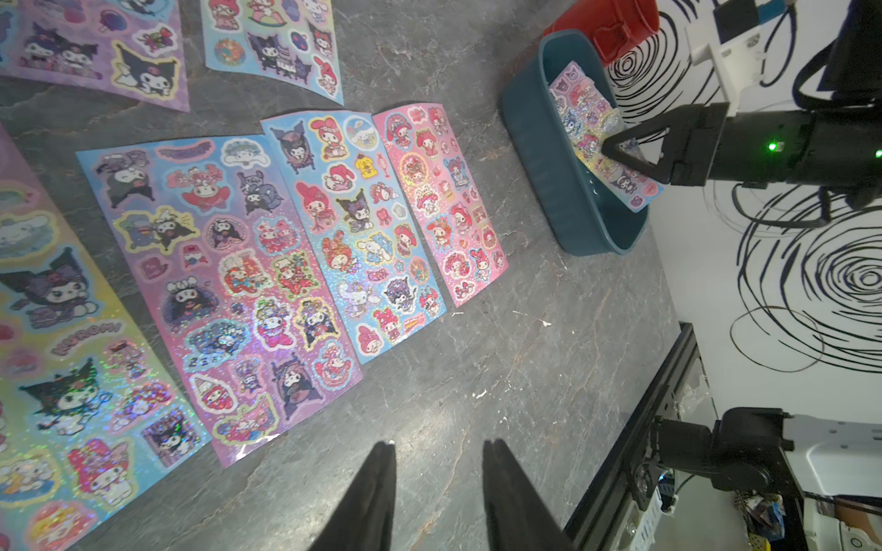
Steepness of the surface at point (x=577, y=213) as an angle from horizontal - 83°
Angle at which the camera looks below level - 52°
